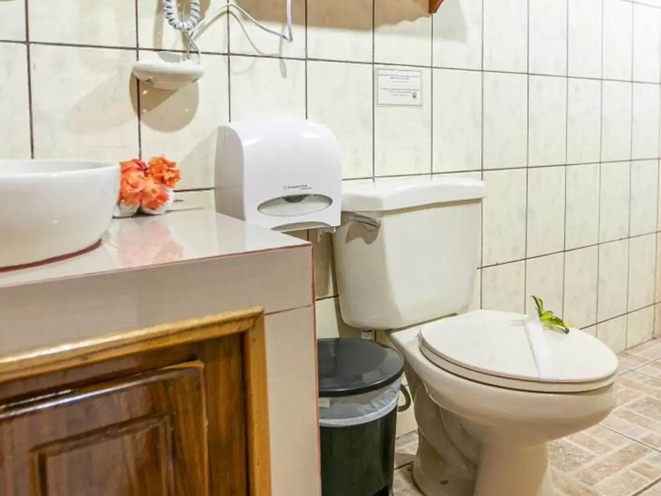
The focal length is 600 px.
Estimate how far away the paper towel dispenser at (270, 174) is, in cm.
133.1
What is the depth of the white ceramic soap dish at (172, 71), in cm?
123.4
